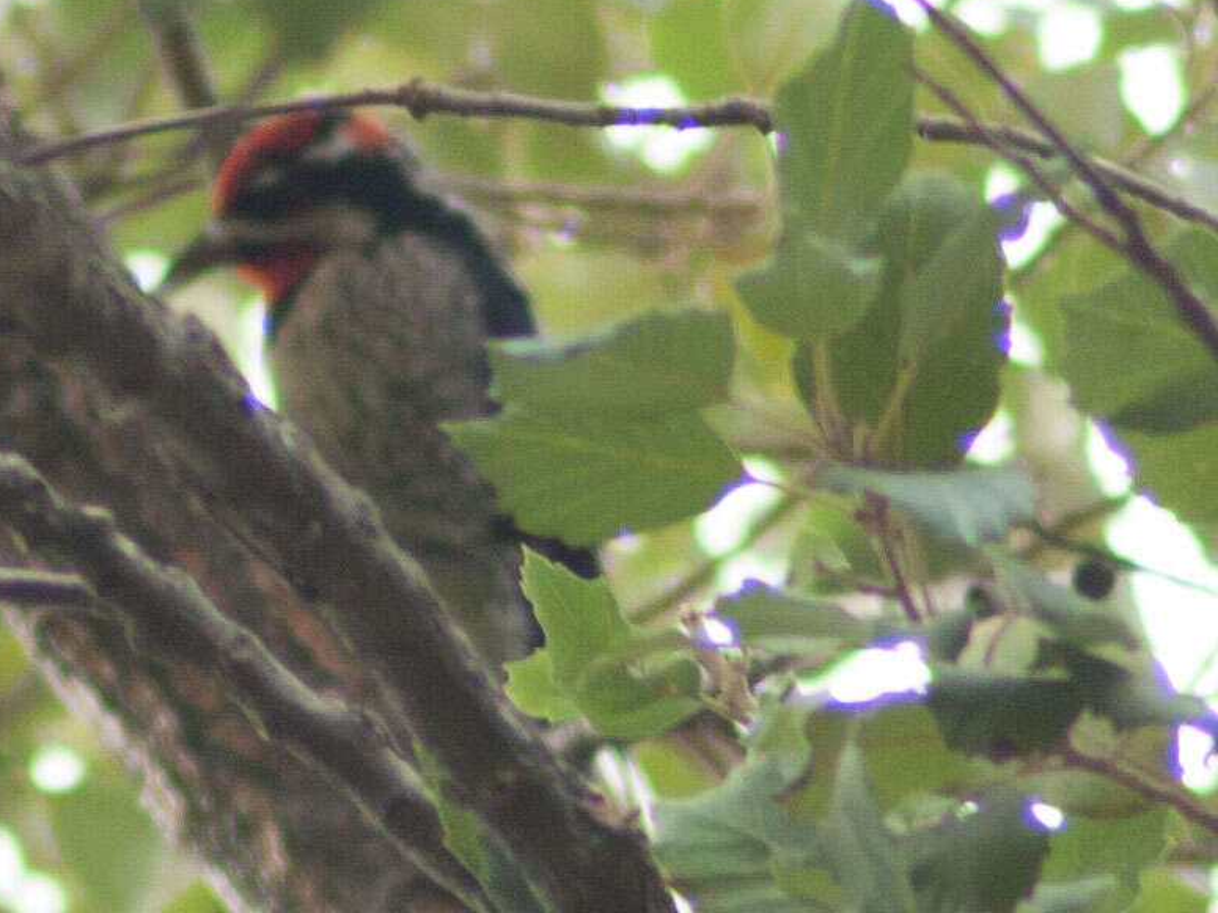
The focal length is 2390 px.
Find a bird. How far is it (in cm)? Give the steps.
Location: (384, 344)
Edges: (285, 115), (524, 652)
Span in pixels = sqrt((524 - 285)^2 + (652 - 115)^2) = 588 px
Real span ≈ 11.0 cm
Depth = focal length * real span / span in pixels = 2390 * 11.0 / 588 = 44.7 cm
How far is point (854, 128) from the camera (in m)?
0.224
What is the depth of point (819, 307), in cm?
21.9
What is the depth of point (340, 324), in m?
0.446
